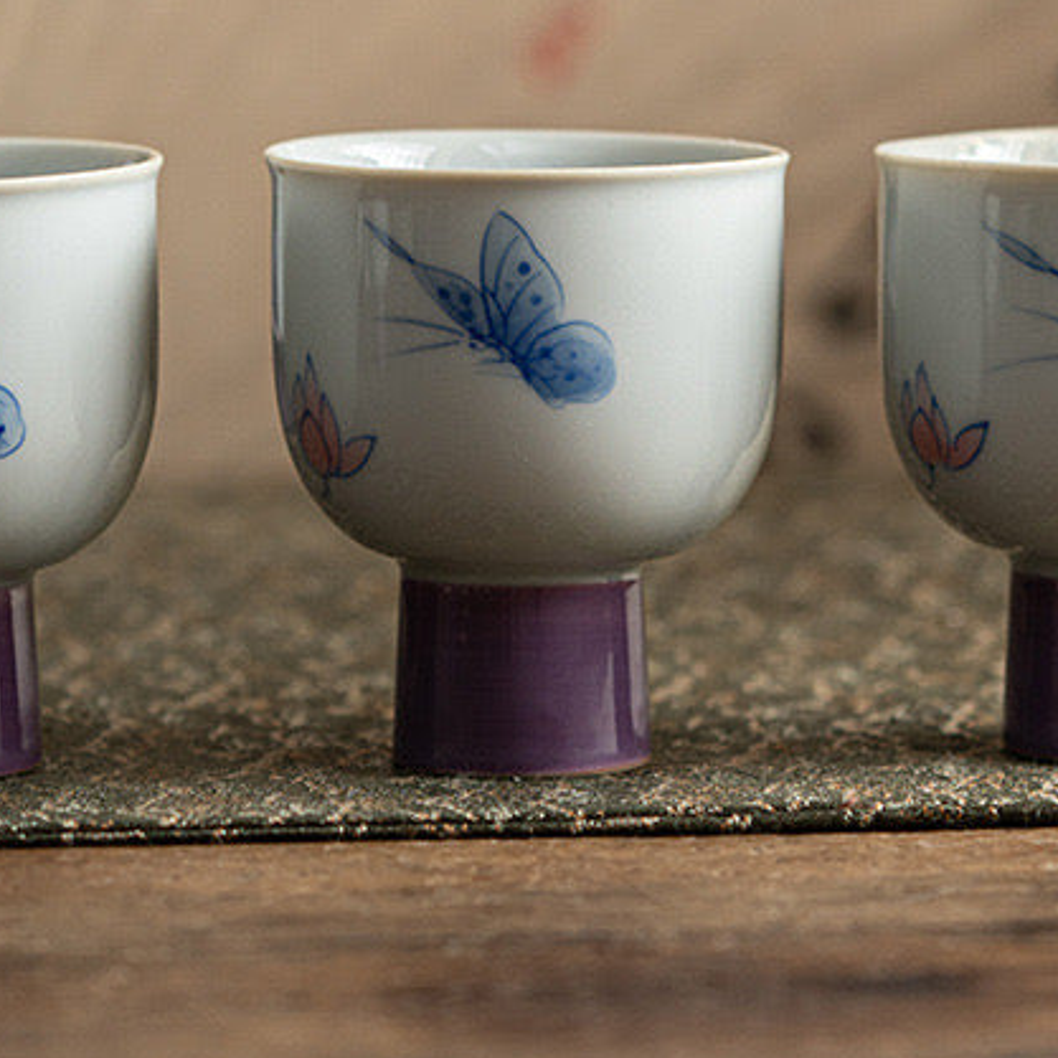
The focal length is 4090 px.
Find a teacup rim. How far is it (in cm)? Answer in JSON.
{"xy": [521, 135], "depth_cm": 45.8}
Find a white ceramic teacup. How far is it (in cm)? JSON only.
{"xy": [526, 404], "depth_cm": 41.2}
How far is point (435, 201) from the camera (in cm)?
41.2
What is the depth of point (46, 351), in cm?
41.4
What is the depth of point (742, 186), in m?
0.421
